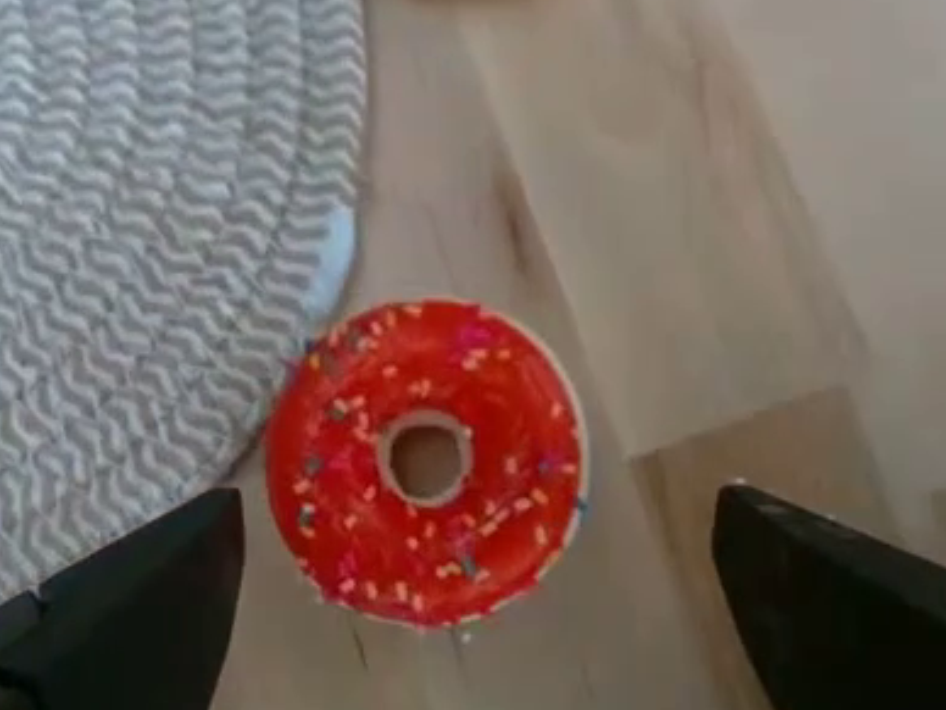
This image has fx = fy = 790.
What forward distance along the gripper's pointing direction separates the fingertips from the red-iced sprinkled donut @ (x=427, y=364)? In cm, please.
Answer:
1.8 centimeters
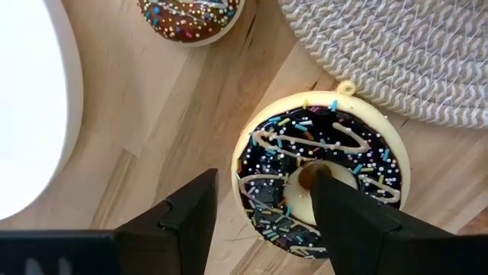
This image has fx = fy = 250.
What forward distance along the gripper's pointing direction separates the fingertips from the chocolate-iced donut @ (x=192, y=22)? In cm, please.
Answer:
1.8 centimeters
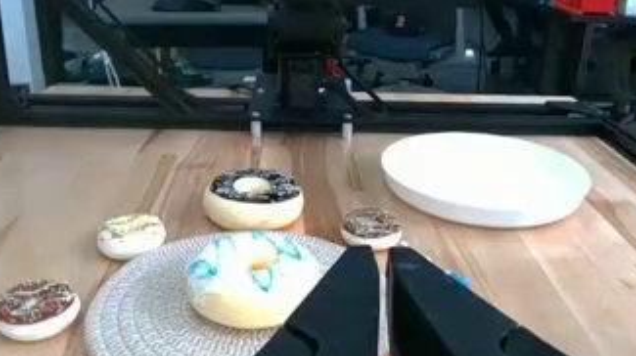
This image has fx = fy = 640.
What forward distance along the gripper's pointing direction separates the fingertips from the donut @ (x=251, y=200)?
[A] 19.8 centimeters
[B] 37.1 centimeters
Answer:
[B] 37.1 centimeters
